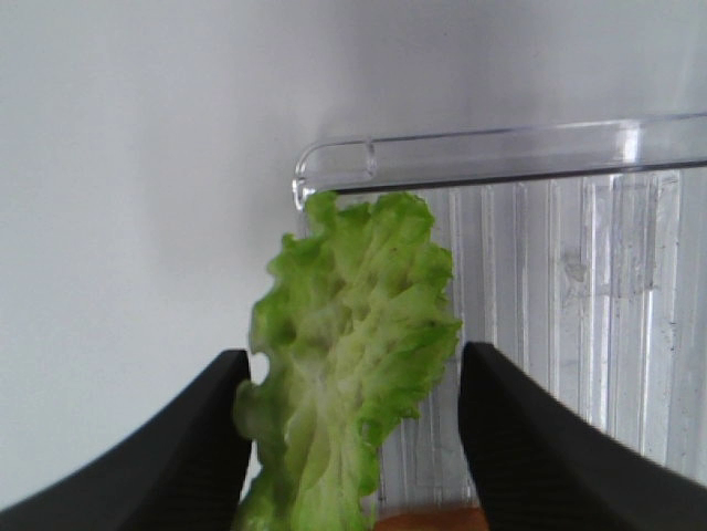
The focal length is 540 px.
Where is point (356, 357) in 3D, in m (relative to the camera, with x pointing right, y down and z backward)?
(0.001, 0.034, -0.161)

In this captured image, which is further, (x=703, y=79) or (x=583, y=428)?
(x=703, y=79)

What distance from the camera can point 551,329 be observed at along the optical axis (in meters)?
0.20

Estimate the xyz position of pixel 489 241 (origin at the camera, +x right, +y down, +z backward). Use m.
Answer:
(0.049, 0.000, -0.192)

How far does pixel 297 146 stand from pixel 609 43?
0.351ft

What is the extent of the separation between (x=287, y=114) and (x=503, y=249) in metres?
0.09

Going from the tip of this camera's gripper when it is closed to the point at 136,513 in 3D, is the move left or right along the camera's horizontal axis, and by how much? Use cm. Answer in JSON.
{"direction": "left", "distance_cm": 2.4}

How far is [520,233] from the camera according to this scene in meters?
0.19

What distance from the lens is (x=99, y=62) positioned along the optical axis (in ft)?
0.58

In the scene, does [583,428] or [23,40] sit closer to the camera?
[583,428]

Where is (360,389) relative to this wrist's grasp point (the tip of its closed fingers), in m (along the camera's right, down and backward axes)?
(0.003, 0.015, -0.052)

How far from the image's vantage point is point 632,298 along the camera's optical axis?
0.647ft

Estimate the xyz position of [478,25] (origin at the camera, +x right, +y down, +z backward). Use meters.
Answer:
(0.041, -0.069, -0.177)

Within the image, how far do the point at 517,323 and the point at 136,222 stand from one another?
13.9cm

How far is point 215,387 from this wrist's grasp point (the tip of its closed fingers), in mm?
34

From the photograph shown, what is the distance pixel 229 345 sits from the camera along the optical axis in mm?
197

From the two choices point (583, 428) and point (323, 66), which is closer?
point (583, 428)

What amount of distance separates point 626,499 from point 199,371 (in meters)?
0.16

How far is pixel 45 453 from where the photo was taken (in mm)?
204

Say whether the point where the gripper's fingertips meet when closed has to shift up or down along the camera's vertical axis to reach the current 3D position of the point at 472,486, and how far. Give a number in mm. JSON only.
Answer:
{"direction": "down", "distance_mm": 63}

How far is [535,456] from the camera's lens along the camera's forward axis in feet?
0.26

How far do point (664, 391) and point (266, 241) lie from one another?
157 millimetres

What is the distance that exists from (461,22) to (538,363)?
12.3 centimetres

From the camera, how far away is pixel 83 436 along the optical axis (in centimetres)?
20.3

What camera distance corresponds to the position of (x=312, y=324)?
128 mm
